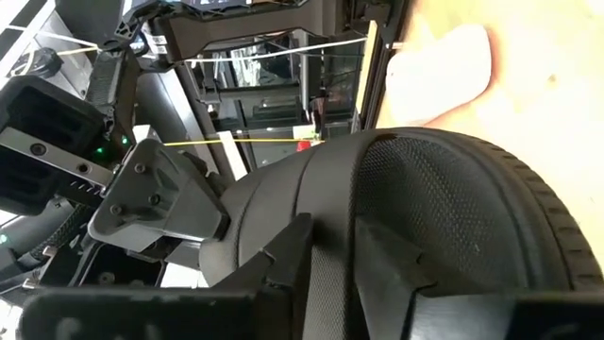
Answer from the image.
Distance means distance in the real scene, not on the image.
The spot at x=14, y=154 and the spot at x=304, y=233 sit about 0.150 m from each other.
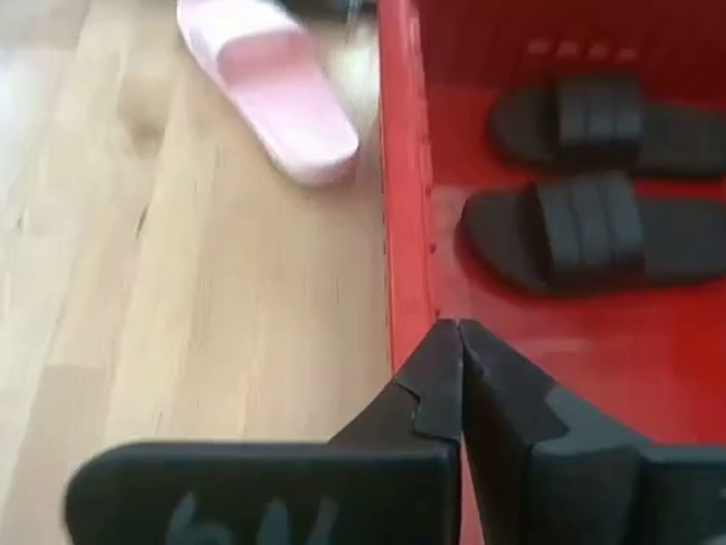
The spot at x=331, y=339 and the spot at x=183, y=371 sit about 0.113 m from each other.
